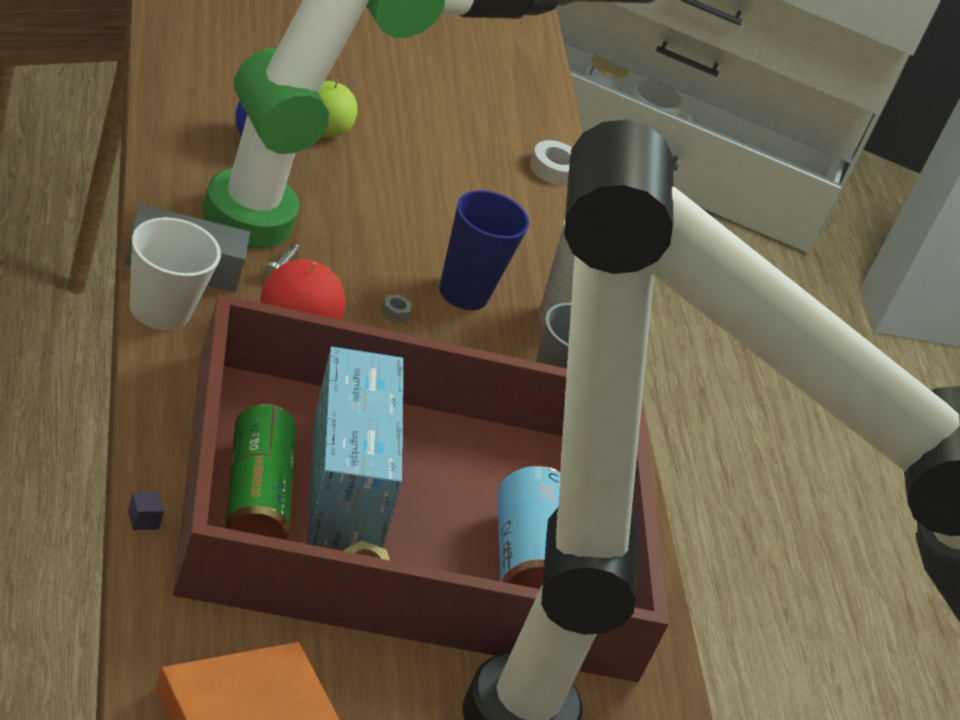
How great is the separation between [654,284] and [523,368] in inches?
69.56

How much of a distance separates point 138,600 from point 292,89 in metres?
0.534

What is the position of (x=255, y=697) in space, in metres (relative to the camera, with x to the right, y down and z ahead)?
(-0.173, 0.260, 1.697)

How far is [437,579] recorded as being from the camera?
178.0cm

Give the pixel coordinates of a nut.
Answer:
[396,308]

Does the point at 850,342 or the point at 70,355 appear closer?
the point at 850,342

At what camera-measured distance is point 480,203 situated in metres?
2.164

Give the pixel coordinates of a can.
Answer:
[262,472]

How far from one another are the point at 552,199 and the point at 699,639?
0.992 metres

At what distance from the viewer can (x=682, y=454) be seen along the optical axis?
11.291 ft

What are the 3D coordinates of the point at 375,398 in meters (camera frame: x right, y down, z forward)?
(-0.090, 0.033, 1.894)

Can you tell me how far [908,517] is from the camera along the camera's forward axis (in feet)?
11.447

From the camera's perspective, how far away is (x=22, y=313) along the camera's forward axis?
3239 millimetres

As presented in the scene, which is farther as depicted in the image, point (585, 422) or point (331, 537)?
point (331, 537)

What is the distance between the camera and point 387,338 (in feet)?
6.529

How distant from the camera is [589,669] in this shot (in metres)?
1.854

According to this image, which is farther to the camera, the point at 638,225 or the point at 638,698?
the point at 638,698

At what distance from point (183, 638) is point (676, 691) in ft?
1.389

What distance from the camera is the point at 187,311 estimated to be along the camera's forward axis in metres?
2.018
